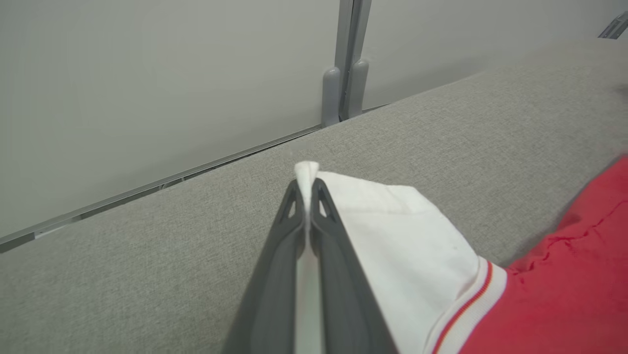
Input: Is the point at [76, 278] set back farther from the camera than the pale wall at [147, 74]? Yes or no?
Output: No
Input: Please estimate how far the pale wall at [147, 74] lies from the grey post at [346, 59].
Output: Approximately 374 mm
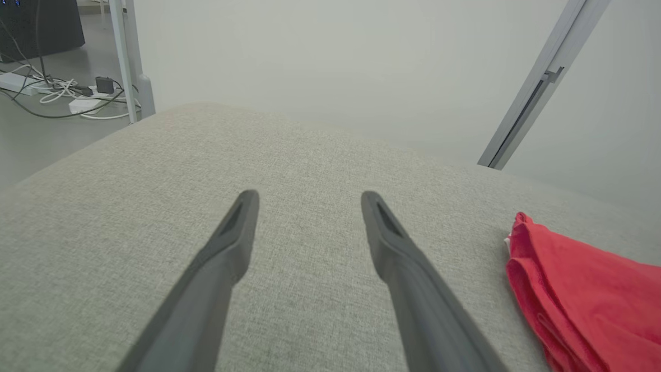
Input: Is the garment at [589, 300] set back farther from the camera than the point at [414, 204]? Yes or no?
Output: No
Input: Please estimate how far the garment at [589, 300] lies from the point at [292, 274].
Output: Approximately 207 mm
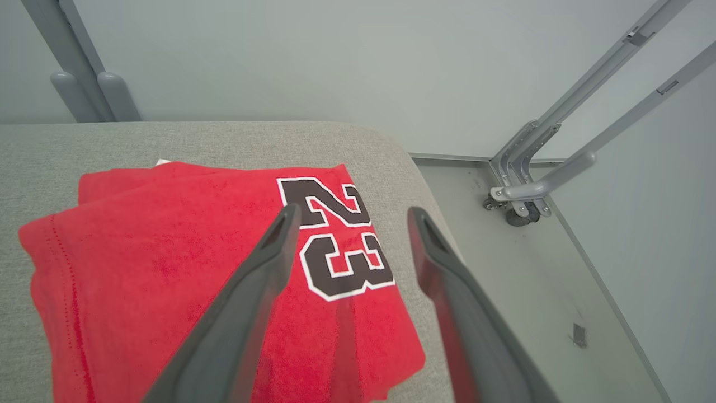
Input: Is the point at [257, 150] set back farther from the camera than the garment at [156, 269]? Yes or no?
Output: Yes
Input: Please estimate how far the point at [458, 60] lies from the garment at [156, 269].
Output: Approximately 636 mm
